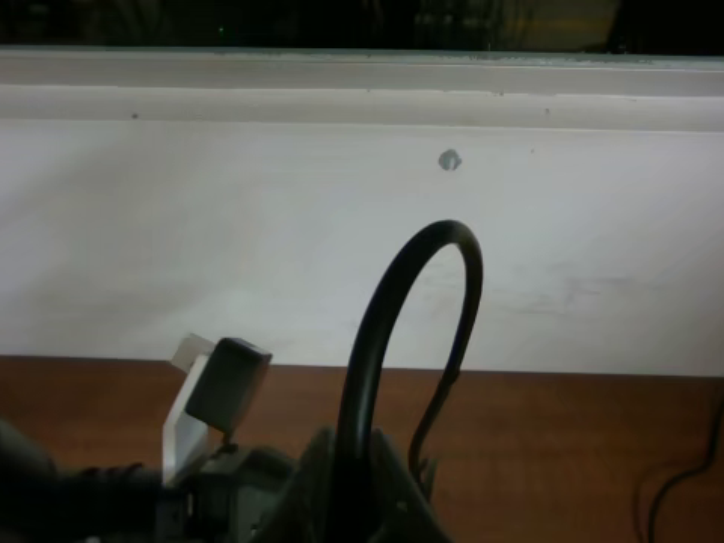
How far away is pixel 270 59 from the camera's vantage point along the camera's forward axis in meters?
0.37

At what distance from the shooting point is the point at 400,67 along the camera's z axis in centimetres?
36.9

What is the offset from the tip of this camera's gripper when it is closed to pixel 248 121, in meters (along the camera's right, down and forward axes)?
(-0.081, -0.144, 0.260)

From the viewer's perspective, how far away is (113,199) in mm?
417

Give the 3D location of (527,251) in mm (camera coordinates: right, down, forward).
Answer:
(154, -19, 458)

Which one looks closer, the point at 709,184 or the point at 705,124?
the point at 705,124

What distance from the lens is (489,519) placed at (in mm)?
524

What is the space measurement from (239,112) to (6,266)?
0.32 meters

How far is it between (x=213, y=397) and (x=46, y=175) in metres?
0.28

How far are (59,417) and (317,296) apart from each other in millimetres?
357

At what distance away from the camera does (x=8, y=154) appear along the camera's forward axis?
0.38 metres

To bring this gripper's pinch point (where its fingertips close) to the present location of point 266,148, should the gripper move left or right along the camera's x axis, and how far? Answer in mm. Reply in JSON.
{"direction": "left", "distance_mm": 72}

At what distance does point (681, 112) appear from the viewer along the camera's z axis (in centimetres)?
36.0

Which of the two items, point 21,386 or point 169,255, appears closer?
point 169,255

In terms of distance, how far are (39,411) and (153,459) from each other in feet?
0.54

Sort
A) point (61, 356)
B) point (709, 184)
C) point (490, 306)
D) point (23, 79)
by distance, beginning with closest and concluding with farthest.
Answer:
point (23, 79)
point (709, 184)
point (490, 306)
point (61, 356)

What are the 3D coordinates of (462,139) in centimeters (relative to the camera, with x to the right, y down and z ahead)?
(7.5, -9.8, 36.6)

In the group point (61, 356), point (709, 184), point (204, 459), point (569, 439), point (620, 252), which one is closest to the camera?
point (204, 459)

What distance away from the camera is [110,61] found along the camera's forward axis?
365 millimetres

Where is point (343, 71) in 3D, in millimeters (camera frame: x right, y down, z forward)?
(-14, -150, 366)

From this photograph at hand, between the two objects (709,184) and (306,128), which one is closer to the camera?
(306,128)

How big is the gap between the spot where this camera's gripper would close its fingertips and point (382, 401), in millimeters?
528

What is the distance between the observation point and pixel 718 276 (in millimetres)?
483

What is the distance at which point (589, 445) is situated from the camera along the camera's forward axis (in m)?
0.58

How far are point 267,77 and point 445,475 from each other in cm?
45.1

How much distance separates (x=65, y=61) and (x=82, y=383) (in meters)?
0.41

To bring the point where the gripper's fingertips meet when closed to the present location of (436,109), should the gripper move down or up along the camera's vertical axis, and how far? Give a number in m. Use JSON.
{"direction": "up", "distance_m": 0.154}
